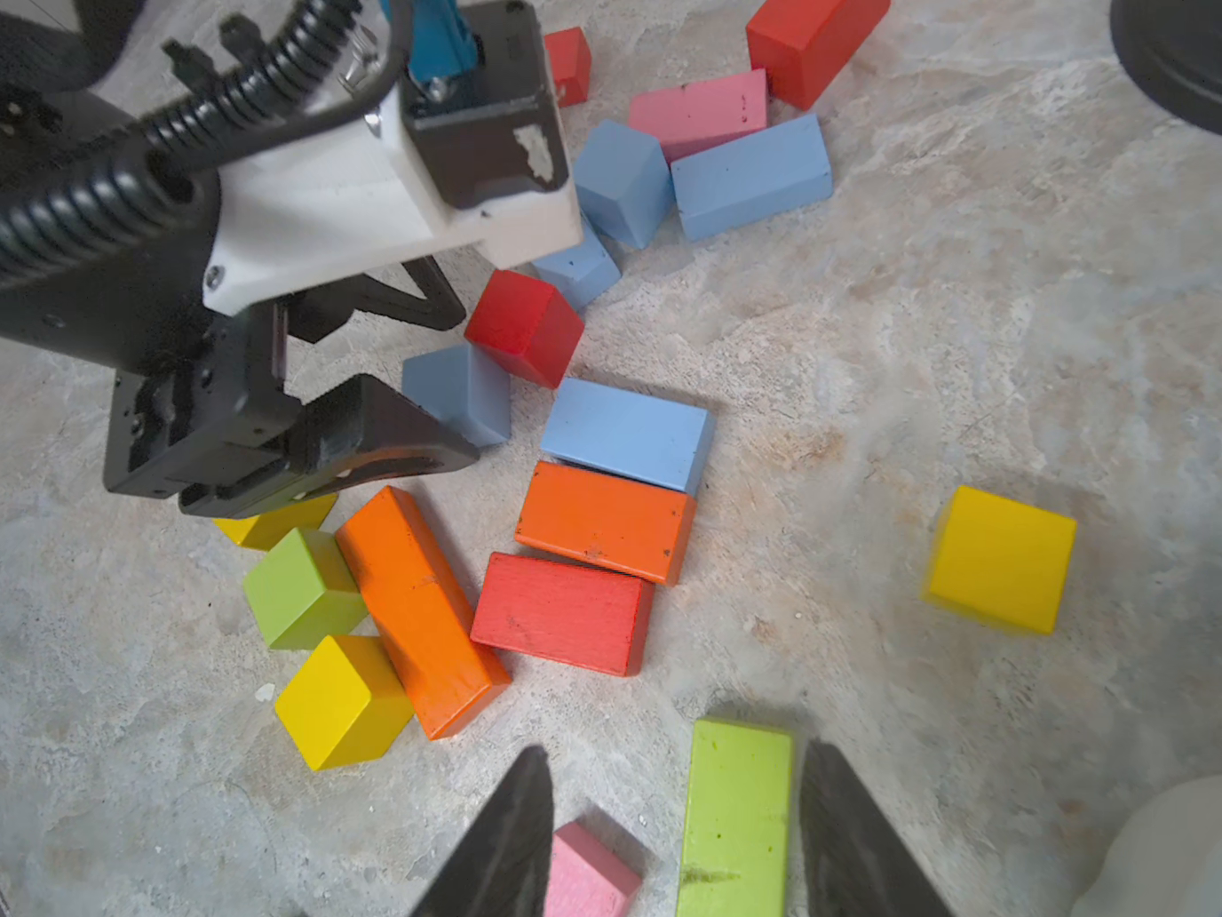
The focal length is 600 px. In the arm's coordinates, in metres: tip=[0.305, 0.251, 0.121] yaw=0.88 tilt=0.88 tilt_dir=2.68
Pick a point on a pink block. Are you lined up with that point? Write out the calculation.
Pink block: pixel (587, 876)
Spot straight below the gripper: (763, 736)
Gap right in the image ≈ -0.056 m
Gap up in the image ≈ -0.037 m
Image right, in the arm's axes = (cos(yaw), sin(yaw)) = (cos(0.88), sin(0.88)) = (0.637, 0.771)
Image up, in the arm's axes = (-sin(yaw), cos(yaw)) = (-0.771, 0.637)
Move = gap right × image right + gap up × image up = -0.056 × (0.637, 0.771) + (-0.037) × (-0.771, 0.637) = (-0.007, -0.067) m
Goal = tip + move = (0.305, 0.251) + (-0.007, -0.067) = (0.298, 0.184) m
Length of the move = √((-0.007)² + (-0.067)²) = 0.067 m
Lined up (within 0.02 m)? 0.067 ≥ 0.02, so no
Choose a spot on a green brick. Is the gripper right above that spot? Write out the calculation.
Green brick: pixel (735, 825)
Spot straight below the gripper: (763, 736)
Gap right in the image ≈ -0.010 m
Gap up in the image ≈ -0.022 m
Image right, in the arm's axes = (cos(yaw), sin(yaw)) = (cos(0.88), sin(0.88)) = (0.637, 0.771)
Image up, in the arm's axes = (-sin(yaw), cos(yaw)) = (-0.771, 0.637)
Move = gap right × image right + gap up × image up = -0.010 × (0.637, 0.771) + (-0.022) × (-0.771, 0.637) = (0.011, -0.022) m
Goal = tip + move = (0.305, 0.251) + (0.011, -0.022) = (0.316, 0.229) m
Length of the move = √(0.011² + (-0.022)²) = 0.025 m
Lined up (within 0.02 m)? 0.025 ≥ 0.02, so no
